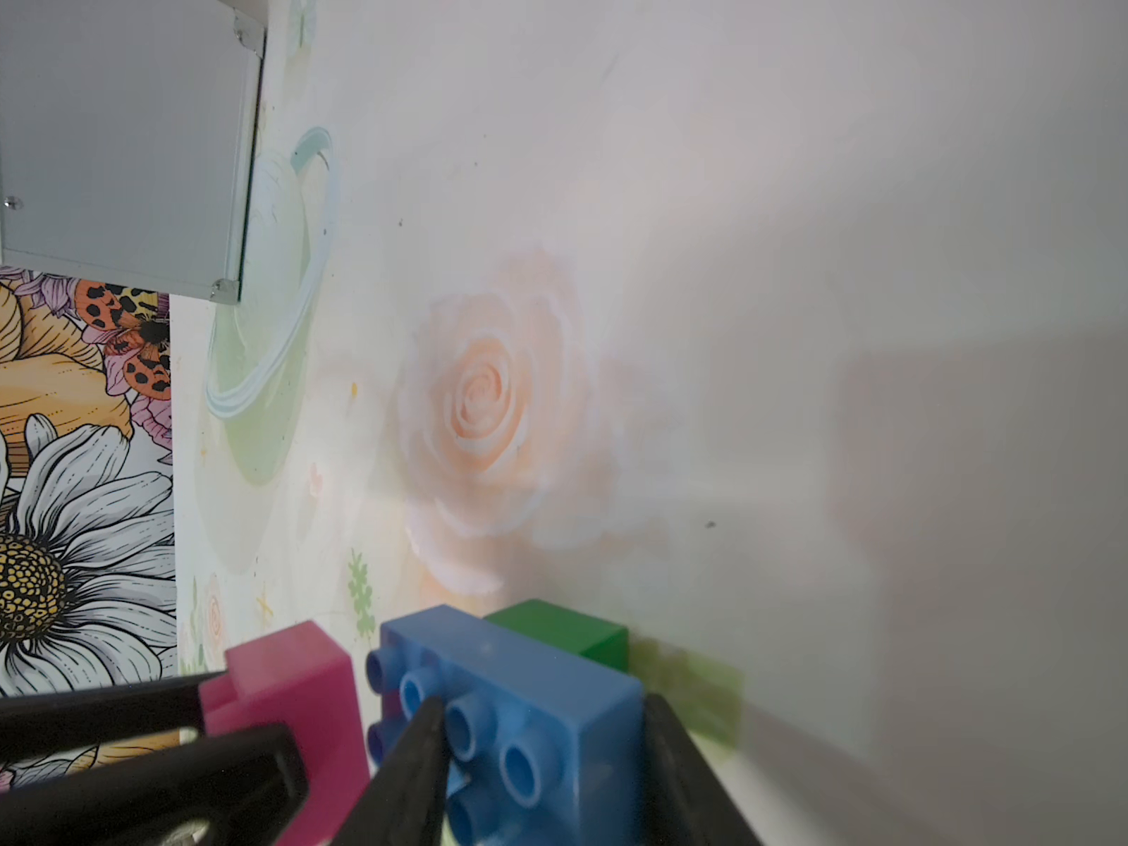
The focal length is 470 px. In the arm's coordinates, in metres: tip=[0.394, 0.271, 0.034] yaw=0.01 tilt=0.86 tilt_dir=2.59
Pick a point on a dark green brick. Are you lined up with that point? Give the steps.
Dark green brick: at (576, 632)
Where the gripper would land if lowered straight down: (545, 712)
Offset right in the picture ≈ -0.011 m (measured in the arm's xy plane; from this camera angle, the point appears right of the landing spot)
Offset up in the picture ≈ 0.005 m
Picture right, in the arm's axes = (cos(yaw), sin(yaw)) = (cos(0.01), sin(0.01)) = (1.000, 0.010)
Picture up, in the arm's axes = (-sin(yaw), cos(yaw)) = (-0.010, 1.000)
Move = offset right * picture right + offset up * picture up = -0.011 * (1.000, 0.010) + 0.005 * (-0.010, 1.000) = (-0.011, 0.005) m
Target = tip + move = (0.394, 0.271) + (-0.011, 0.005) = (0.383, 0.276) m
Length of the move = sqrt((-0.011)^2 + 0.005^2) = 0.012 m
Lined up (within 0.02 m)? 0.012 < 0.02, so yes
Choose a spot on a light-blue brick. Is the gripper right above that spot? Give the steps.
Light-blue brick: at (543, 712)
Where the gripper would land if lowered straight down: (545, 712)
Offset right in the picture ≈ 0.004 m
Offset up in the picture ≈ 0.004 m
Picture right, in the arm's axes = (cos(yaw), sin(yaw)) = (cos(0.01), sin(0.01)) = (1.000, 0.010)
Picture up, in the arm's axes = (-sin(yaw), cos(yaw)) = (-0.010, 1.000)
Move = offset right * picture right + offset up * picture up = 0.004 * (1.000, 0.010) + 0.004 * (-0.010, 1.000) = (0.004, 0.004) m
Target = tip + move = (0.394, 0.271) + (0.004, 0.004) = (0.398, 0.275) m
Length of the move = sqrt(0.004^2 + 0.004^2) = 0.006 m
Lined up (within 0.02 m)? 0.006 < 0.02, so yes
